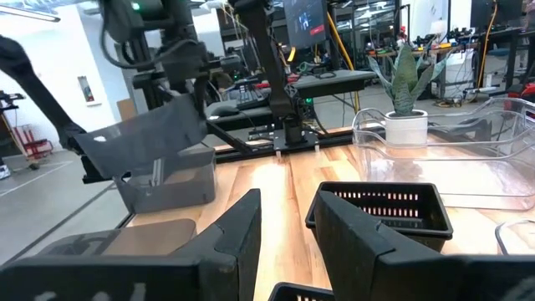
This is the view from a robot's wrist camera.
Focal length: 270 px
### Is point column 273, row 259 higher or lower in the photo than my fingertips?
Lower.

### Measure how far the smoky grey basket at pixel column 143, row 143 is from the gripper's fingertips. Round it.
About 17 in.

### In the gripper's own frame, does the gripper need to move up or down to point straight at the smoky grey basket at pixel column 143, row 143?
Down.

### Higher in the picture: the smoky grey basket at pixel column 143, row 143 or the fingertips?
The smoky grey basket at pixel column 143, row 143.

